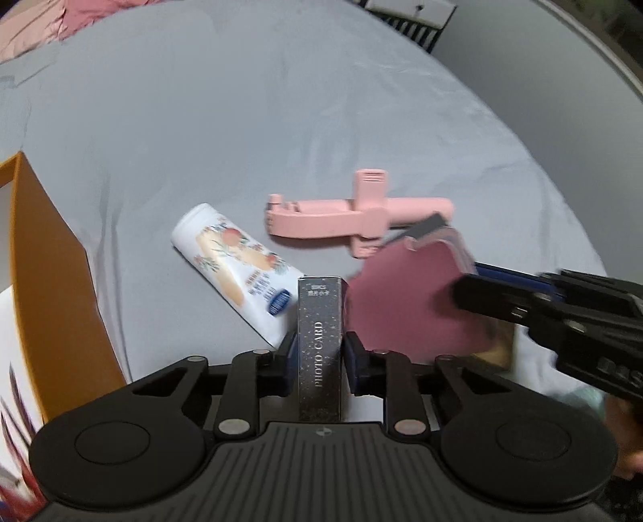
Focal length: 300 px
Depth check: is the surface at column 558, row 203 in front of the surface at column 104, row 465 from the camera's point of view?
No
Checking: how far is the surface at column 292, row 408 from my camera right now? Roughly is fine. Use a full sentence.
The surface at column 292, row 408 is at a depth of 7 inches.
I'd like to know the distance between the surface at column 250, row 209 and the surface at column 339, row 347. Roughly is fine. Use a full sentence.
A straight line from the surface at column 250, row 209 to the surface at column 339, row 347 would be 6 inches long.
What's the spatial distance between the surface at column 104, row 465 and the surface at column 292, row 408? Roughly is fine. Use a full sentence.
The segment joining the surface at column 104, row 465 and the surface at column 292, row 408 has a length of 6 inches.
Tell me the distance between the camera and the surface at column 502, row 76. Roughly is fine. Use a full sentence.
The surface at column 502, row 76 appears at a camera distance of 36 inches.
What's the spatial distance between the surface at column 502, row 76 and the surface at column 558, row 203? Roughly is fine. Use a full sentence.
Taking depth into account, the surface at column 502, row 76 and the surface at column 558, row 203 are 36 inches apart.
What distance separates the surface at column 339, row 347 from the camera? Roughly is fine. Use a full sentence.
From the look of it, the surface at column 339, row 347 is 5 inches from the camera.
